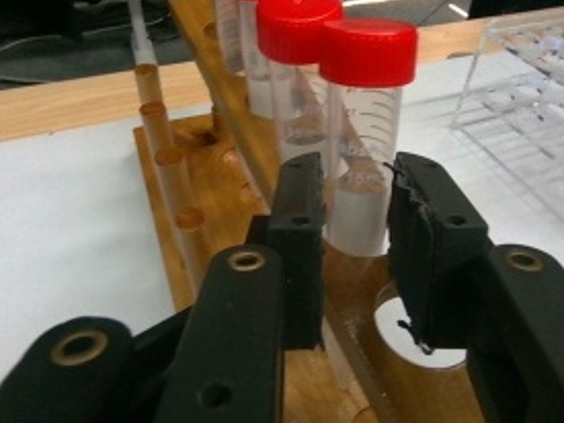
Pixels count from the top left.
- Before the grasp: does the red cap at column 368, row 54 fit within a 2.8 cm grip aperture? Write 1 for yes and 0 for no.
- 1
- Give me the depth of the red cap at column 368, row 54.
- Depth: 7.8 cm.
